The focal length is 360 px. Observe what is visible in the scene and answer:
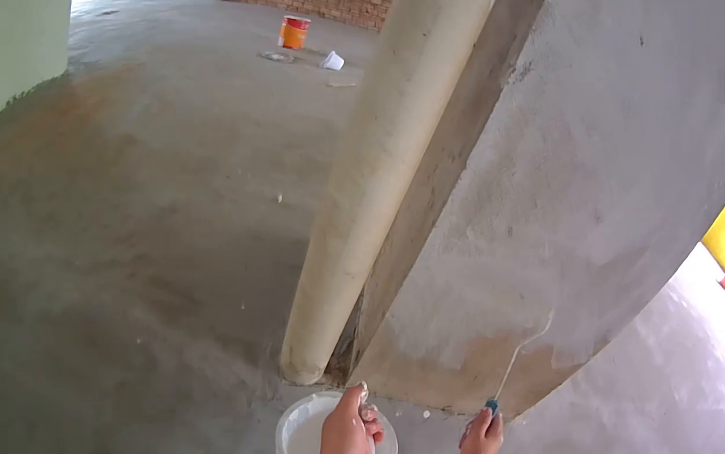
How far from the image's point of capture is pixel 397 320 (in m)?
0.65

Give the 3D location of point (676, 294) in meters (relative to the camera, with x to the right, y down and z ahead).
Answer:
(2.389, 0.459, 1.913)

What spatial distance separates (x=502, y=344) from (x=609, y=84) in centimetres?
51.9

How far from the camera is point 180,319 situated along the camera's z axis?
0.81 meters

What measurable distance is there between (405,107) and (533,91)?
0.16m

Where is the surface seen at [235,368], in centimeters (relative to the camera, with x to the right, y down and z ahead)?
(-30.6, 33.0, 76.9)

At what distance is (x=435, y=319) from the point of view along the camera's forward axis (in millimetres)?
631

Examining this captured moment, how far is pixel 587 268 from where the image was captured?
518 mm

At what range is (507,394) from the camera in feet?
2.44

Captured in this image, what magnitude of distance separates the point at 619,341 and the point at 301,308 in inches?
58.00

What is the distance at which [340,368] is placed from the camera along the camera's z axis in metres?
0.83

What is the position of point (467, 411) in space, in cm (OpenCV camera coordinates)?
(26.6, 46.9, 80.2)

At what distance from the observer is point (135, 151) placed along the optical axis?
4.165 ft

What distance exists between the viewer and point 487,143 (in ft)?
1.42

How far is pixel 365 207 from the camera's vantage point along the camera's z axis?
481mm

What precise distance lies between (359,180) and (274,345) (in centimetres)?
56.0

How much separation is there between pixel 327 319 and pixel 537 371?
48.0 centimetres

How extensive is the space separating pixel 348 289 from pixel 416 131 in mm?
286
